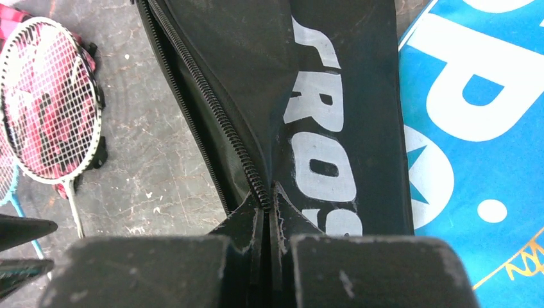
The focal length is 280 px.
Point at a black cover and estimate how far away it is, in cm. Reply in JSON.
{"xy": [280, 70], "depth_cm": 21.2}
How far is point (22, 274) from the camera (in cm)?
25.4
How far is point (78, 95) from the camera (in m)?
0.40
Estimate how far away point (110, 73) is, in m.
0.42
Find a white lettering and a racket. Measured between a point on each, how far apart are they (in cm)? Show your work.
White lettering: pixel (476, 54), depth ≈ 21.0 cm
Racket: pixel (50, 97), depth ≈ 40.3 cm
Gap across the image ≈ 48.0 cm
Depth gap = 40.3 − 21.0 = 19.3 cm
Total distance = √(gap across the image² + depth gap²) = √(48.0² + 19.3²) = 51.7 cm
